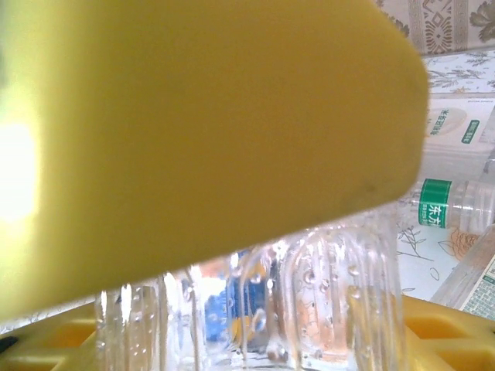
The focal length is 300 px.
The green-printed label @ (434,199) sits 9.1 in from the camera.
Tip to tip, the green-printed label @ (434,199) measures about 1.4 in.
